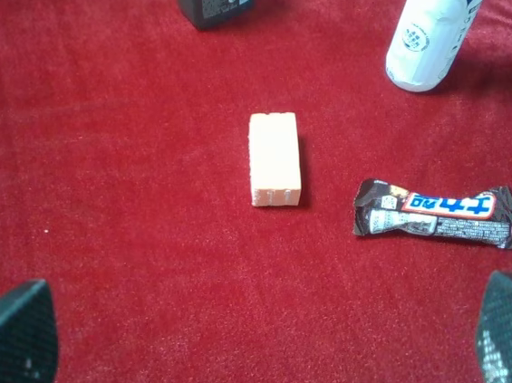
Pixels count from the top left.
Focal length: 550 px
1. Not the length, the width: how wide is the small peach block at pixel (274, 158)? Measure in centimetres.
3.5 cm
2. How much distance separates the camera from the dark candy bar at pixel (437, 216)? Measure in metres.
0.375 m
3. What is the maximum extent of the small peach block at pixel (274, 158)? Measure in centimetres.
7.0 cm
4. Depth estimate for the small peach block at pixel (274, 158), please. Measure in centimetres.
39.1 cm
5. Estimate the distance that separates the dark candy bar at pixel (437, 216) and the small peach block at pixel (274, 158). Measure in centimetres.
11.7 cm
